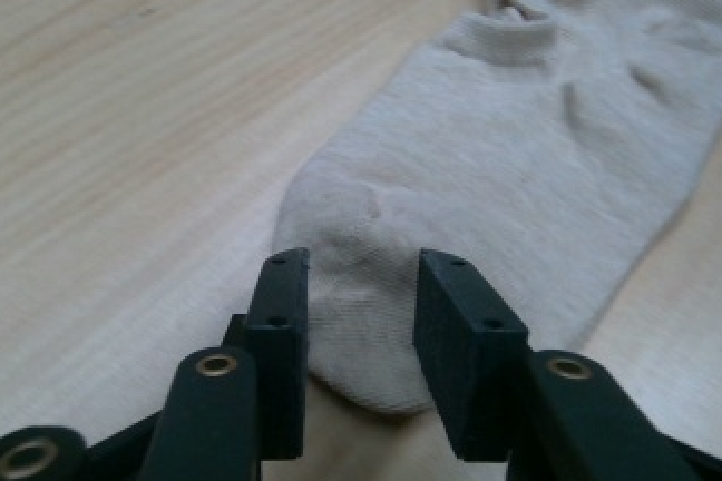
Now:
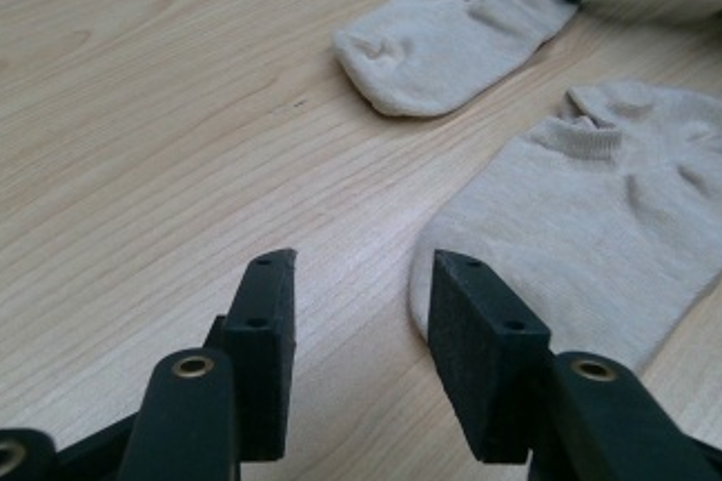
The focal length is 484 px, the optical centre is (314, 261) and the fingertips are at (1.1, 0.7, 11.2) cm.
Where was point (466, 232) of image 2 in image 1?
[350, 176]
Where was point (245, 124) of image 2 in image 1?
[73, 42]
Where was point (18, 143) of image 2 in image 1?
out of view
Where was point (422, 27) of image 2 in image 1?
out of view
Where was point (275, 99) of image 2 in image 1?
[115, 8]
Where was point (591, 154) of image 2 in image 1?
[519, 59]
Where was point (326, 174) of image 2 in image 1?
[172, 104]
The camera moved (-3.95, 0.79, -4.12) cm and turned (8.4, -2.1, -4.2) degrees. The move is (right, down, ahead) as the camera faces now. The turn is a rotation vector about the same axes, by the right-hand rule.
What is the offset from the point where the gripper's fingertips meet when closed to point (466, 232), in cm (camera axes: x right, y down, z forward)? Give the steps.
Same point in image 1: (350, 176)
Lens distortion: small
With the camera's turn undone = (350, 176) rotated by (-8.4, 2.1, 4.2) degrees = (371, 251)
Disparity in x = 371 - 466 = -95 px
Pixels from centre = 371 - 314 = 57 px
Depth = (focal length * move right - pixels from centre * move ahead) / disparity = (484 * (-3.95) - 57 * (-4.12)) / (-95) = (-1911.8 - (-234.84)) / (-95) = -1676.96 / (-95) = 17.7 cm
Right of the camera = (x - centre x) * depth / focal length = (466 - 314) * 17.7 / 484 = 5.6 cm
Down from the camera = (y - centre y) * depth / focal length = (232 - 261) * 17.7 / 484 = -1.1 cm
From the fingertips = (right, down, depth) - fingertips = (5.6, -1.1, 17.7) - (1.1, 0.7, 11.2) = (4.5, -1.8, 6.5) cm
Would the fingertips close on that exact spot? no
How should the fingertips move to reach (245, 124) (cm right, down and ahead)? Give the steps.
Same point in image 1: (73, 42)
Lens distortion: small
With the camera's turn undone = (73, 42) rotated by (-8.4, 2.1, 4.2) degrees = (120, 111)
Disparity in x = 120 - 245 = -125 px
Pixels from centre = 120 - 314 = -194 px
Depth = (focal length * move right - pixels from centre * move ahead) / disparity = (484 * (-3.95) - (-194) * (-4.12)) / (-125) = (-1911.8 - 799.28) / (-125) = -2711.08 / (-125) = 21.7 cm
Right of the camera = (x - centre x) * depth / focal length = (245 - 314) * 21.7 / 484 = -3.1 cm
Down from the camera = (y - centre y) * depth / focal length = (124 - 261) * 21.7 / 484 = -6.1 cm
From the fingertips = (right, down, depth) - fingertips = (-3.1, -6.1, 21.7) - (1.1, 0.7, 11.2) = (-4.2, -6.8, 10.5) cm
Would the fingertips close on that exact spot? no
